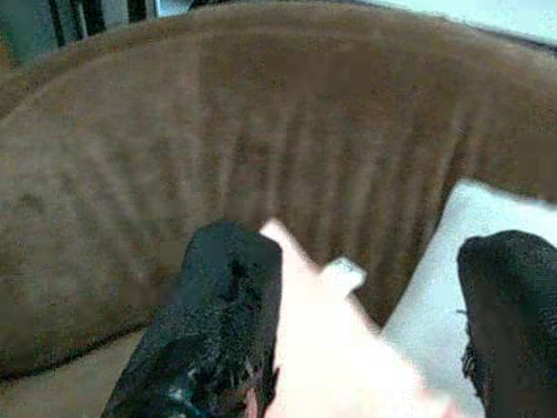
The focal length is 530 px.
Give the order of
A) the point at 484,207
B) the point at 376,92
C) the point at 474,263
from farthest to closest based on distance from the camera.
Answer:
the point at 376,92 > the point at 484,207 > the point at 474,263

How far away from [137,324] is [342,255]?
0.895 feet

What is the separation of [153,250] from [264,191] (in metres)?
0.148

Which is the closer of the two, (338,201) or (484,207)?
(484,207)

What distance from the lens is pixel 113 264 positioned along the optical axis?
0.615 meters

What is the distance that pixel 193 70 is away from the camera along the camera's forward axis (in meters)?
0.590

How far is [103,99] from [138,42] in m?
0.078

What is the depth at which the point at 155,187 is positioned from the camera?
0.600 meters

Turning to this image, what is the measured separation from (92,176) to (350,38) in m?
0.309

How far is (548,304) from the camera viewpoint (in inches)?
2.68

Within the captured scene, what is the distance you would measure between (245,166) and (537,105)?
1.003ft

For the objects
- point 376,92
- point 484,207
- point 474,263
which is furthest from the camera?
point 376,92

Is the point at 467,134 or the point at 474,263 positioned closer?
the point at 474,263

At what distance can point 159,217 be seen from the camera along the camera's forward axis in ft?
2.005

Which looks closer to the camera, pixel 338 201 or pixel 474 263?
pixel 474 263

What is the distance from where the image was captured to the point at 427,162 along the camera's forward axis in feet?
1.703

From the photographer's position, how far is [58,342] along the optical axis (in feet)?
2.026

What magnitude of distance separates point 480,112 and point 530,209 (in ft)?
0.456

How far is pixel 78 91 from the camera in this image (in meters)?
0.570

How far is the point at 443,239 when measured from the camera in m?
0.430

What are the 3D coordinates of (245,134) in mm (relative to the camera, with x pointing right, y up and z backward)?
(-35, 80, -584)

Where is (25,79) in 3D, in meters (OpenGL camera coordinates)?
(-0.261, 0.134, -0.576)

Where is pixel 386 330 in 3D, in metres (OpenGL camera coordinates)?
(0.087, -0.097, -0.419)
